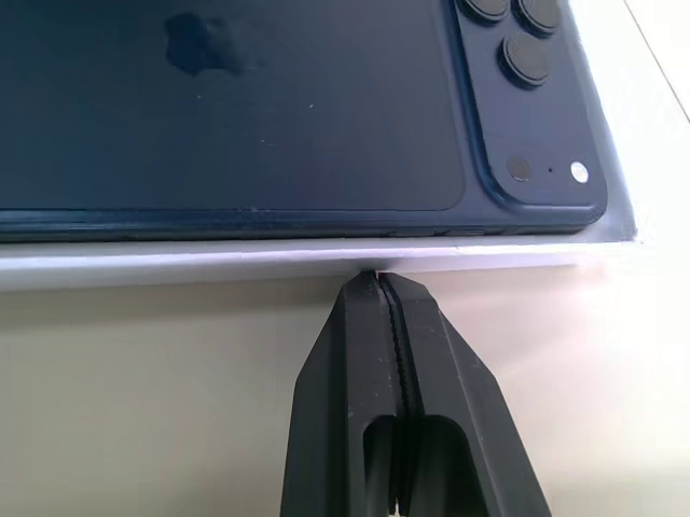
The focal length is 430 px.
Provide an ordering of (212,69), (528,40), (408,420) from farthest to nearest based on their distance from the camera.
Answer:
(528,40) > (212,69) > (408,420)

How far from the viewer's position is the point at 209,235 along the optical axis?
76 millimetres

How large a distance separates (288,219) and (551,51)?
0.322 ft

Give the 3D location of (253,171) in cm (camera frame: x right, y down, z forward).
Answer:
(-1.6, -1.6, 8.0)

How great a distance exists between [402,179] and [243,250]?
0.121 ft

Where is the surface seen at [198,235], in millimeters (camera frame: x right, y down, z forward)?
(-25, -4, 75)

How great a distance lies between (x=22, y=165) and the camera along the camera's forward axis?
70 millimetres

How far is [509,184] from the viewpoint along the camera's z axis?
10.0 cm

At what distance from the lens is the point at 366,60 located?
3.81 inches

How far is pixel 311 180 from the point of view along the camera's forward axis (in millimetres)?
83

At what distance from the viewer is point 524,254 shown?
109 millimetres

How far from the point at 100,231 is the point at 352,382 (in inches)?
1.88

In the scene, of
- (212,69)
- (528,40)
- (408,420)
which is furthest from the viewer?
(528,40)

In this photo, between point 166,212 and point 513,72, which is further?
point 513,72

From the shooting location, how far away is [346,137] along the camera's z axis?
0.089m

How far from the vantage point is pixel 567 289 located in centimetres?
13.1

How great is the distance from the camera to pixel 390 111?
9.5 cm

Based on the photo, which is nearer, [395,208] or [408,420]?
[408,420]

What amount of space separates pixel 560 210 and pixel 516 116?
1.03 inches

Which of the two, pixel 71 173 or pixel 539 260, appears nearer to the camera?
pixel 71 173

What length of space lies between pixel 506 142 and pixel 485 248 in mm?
27

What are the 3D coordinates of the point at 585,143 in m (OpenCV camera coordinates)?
(0.067, -0.031, 0.115)

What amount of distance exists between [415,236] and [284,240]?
2.9cm
